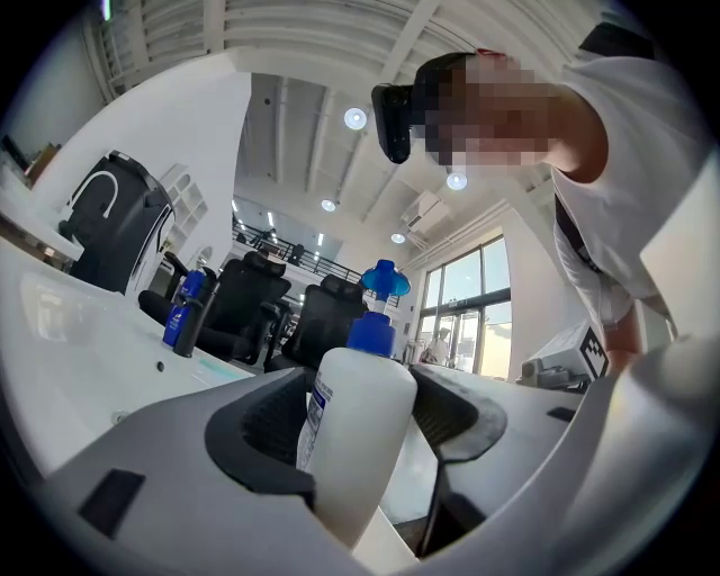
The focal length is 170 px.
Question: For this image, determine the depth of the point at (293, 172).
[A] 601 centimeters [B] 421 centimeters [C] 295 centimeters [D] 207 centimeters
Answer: A

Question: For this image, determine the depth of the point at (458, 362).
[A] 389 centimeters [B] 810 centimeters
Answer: A

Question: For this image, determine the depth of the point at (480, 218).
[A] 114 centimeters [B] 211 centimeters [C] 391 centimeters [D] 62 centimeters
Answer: C

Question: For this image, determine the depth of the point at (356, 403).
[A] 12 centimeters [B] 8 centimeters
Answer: B

